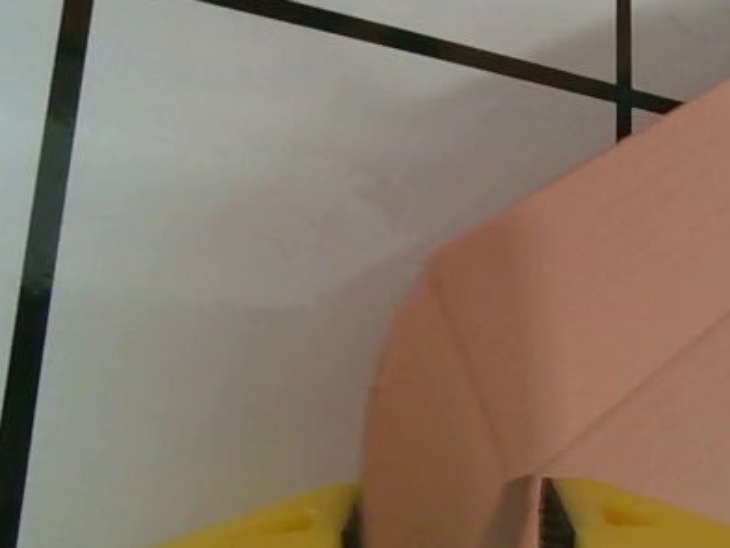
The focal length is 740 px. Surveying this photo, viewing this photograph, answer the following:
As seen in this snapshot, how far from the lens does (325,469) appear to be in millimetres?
115

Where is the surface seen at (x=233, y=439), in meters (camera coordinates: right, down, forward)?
(-0.019, 0.024, 0.111)

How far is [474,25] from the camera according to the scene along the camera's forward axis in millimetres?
133

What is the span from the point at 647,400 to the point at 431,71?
0.228ft

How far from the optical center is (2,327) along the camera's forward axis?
10.3cm

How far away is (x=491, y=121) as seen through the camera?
132 mm

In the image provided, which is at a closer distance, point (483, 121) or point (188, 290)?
point (188, 290)

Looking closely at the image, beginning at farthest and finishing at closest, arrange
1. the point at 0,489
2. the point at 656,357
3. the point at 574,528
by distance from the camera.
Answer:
1. the point at 656,357
2. the point at 0,489
3. the point at 574,528

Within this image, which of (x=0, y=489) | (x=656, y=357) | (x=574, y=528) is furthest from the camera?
(x=656, y=357)

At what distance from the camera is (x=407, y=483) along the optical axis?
4.57 inches

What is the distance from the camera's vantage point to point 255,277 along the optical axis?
11.5 cm

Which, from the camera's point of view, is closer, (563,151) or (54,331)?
(54,331)

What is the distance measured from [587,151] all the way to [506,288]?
0.045 m

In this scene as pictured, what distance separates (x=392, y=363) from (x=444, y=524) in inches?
1.05

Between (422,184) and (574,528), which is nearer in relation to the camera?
(574,528)

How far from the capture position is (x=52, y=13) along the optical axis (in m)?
0.110

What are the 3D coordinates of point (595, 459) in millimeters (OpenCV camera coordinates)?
(39, 31, 121)

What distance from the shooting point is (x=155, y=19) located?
4.50 inches

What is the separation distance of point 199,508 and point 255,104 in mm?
61

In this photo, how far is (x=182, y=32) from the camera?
11.5 cm

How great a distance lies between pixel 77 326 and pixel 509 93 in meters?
0.083

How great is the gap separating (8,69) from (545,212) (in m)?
0.080

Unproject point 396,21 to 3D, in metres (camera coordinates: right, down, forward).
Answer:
(0.006, -0.045, 0.128)
